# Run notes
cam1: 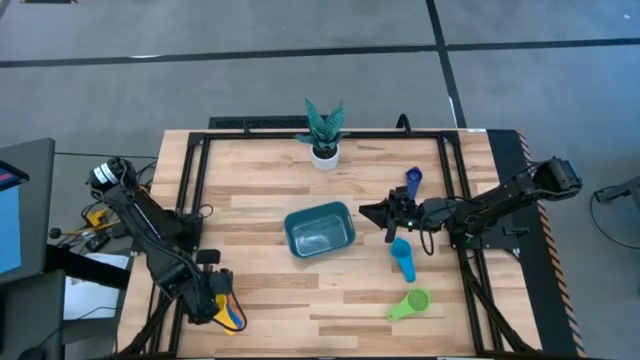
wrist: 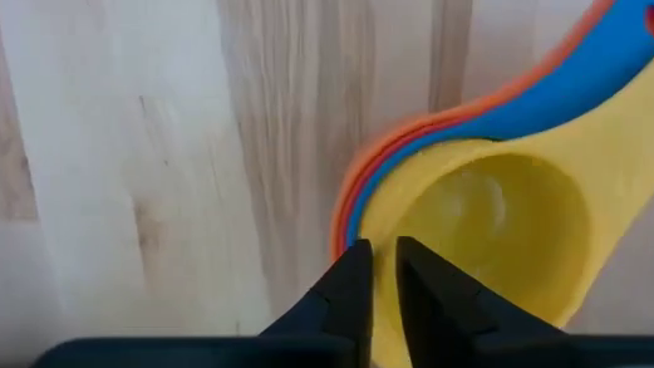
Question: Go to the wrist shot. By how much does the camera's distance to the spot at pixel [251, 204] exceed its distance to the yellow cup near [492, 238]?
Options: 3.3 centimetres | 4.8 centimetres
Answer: 4.8 centimetres

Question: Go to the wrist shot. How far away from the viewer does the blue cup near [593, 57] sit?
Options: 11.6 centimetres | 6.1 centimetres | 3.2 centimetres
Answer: 11.6 centimetres

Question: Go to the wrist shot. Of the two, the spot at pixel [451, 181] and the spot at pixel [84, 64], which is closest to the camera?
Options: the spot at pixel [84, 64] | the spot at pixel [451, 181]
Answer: the spot at pixel [451, 181]

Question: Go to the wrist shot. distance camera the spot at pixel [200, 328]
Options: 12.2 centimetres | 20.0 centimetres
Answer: 20.0 centimetres

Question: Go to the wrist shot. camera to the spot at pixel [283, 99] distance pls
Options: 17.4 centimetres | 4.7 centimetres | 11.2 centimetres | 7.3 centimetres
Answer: 17.4 centimetres

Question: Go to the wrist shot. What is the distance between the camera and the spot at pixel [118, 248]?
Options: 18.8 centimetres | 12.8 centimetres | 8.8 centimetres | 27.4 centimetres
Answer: 18.8 centimetres

